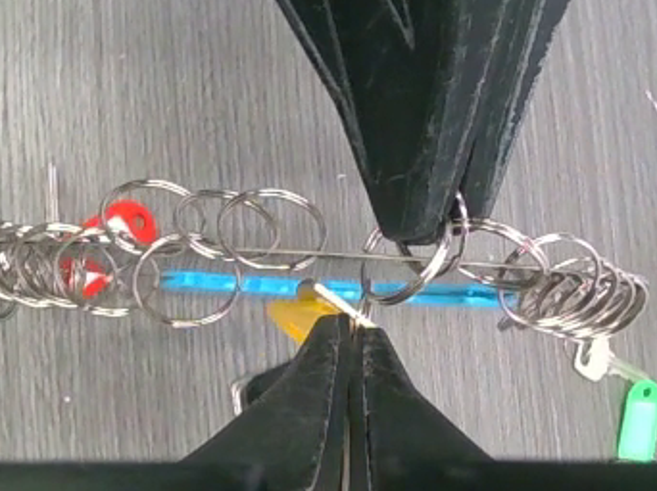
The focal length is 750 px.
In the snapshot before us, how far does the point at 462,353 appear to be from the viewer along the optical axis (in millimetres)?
345

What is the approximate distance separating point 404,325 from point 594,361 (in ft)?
0.361

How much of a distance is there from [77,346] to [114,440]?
0.123 ft

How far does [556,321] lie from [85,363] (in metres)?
0.184

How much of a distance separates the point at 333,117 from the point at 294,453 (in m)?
0.263

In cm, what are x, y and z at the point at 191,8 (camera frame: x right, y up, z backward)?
(-5.6, 9.7, -31.1)

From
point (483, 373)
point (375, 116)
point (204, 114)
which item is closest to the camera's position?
point (375, 116)

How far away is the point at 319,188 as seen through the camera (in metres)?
0.326

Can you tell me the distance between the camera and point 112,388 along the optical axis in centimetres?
28.4

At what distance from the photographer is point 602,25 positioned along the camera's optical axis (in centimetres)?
40.3

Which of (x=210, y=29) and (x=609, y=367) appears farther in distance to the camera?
(x=609, y=367)

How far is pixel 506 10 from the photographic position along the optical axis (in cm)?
11.6

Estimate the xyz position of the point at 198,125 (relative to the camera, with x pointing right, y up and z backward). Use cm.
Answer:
(-5.2, 4.9, -30.7)

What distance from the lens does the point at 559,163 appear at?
38.0 centimetres

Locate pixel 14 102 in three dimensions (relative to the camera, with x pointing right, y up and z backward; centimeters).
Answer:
(-11.5, 5.3, -28.1)

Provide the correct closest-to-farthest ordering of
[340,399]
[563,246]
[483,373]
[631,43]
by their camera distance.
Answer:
1. [340,399]
2. [483,373]
3. [563,246]
4. [631,43]

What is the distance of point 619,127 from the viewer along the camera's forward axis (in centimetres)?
39.9

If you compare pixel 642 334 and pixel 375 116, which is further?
pixel 642 334

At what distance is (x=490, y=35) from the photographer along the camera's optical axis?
0.117 meters

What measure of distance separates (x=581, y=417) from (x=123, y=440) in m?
0.220

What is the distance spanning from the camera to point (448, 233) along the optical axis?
139 mm

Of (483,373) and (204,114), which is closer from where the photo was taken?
(204,114)

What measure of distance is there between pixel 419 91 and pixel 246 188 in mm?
194
